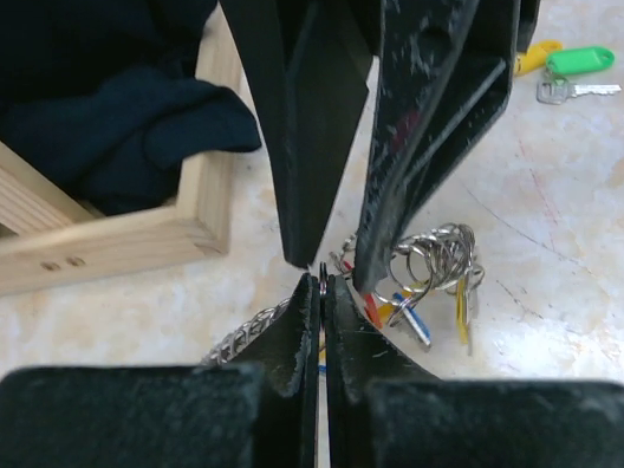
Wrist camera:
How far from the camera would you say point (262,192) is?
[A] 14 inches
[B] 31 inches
A
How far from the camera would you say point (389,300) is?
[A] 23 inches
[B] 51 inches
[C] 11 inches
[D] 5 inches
C
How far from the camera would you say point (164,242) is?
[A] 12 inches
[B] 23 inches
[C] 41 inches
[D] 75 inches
A
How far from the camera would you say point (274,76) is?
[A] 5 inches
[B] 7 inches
A
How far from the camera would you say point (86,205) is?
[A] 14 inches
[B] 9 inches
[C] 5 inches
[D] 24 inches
A
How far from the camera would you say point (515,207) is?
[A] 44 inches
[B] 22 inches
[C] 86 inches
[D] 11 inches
D
